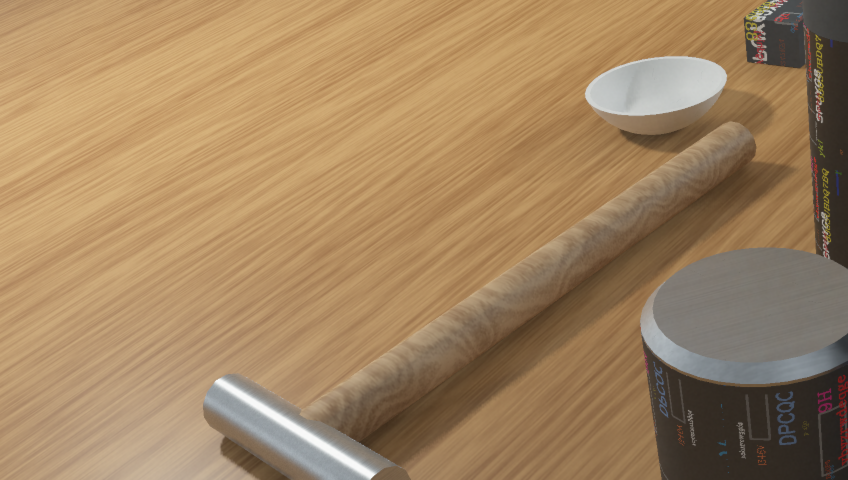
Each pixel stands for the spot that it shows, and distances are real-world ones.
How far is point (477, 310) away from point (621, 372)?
7.0cm

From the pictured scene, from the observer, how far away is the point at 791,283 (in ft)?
1.156

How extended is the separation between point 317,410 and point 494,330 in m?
0.093

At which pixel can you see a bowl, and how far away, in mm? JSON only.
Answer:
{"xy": [656, 93], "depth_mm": 761}

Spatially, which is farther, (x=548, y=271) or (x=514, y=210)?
(x=514, y=210)

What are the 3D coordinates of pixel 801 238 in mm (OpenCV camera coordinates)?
(183, -1, 598)

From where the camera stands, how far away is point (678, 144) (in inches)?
27.96

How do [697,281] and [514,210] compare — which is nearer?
[697,281]

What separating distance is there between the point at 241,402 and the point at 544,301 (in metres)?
0.148

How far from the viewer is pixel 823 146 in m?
0.515

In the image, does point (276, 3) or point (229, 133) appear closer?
point (229, 133)

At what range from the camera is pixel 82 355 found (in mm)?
639

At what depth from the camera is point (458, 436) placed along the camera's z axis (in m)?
0.519

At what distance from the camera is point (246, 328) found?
63.0 centimetres

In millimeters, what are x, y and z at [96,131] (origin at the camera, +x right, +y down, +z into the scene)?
(-243, -81, 917)

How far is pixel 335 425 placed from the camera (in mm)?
509

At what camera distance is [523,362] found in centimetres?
55.6

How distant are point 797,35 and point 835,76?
0.909 ft
